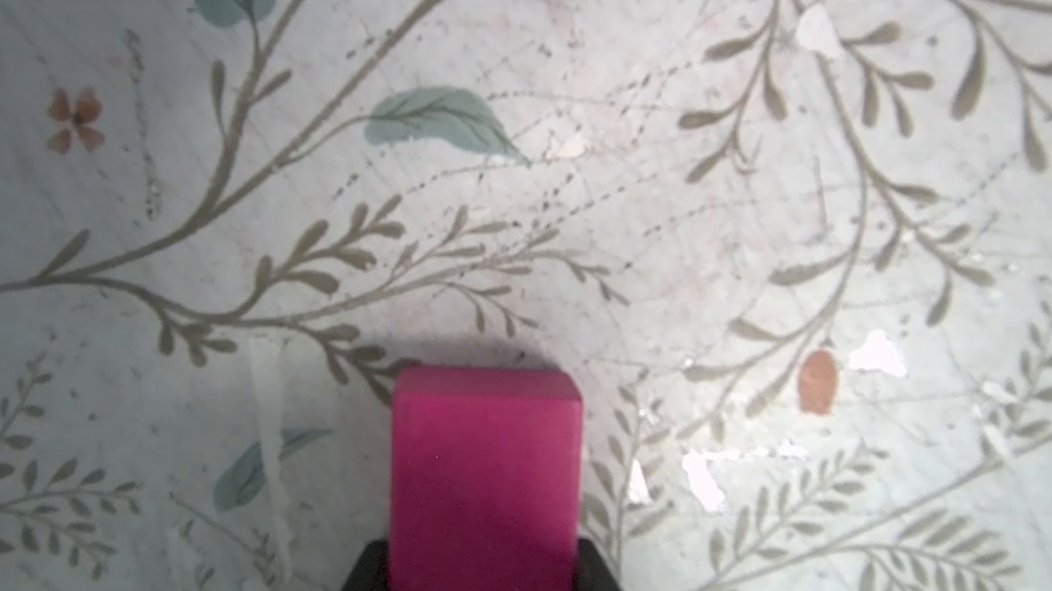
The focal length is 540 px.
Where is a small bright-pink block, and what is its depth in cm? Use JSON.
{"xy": [488, 428], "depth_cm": 7.8}
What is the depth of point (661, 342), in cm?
9.4
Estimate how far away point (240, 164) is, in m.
0.09
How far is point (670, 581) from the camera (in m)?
0.10
